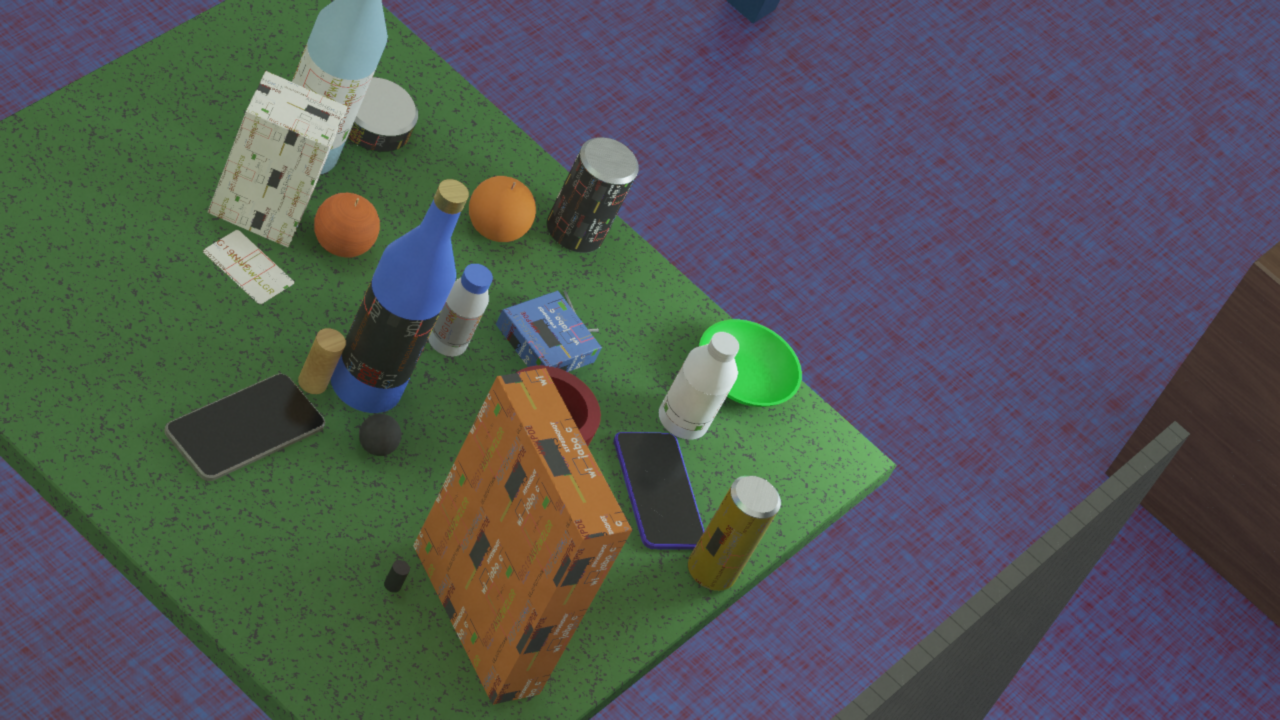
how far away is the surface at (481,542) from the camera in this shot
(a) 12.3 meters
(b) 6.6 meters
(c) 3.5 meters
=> (c)
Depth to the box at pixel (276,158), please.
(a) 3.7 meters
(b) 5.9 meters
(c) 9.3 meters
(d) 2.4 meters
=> (a)
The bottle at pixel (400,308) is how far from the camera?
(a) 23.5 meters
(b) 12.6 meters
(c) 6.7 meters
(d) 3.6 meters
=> (d)
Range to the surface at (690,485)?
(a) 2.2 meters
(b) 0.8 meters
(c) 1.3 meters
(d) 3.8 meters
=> (d)
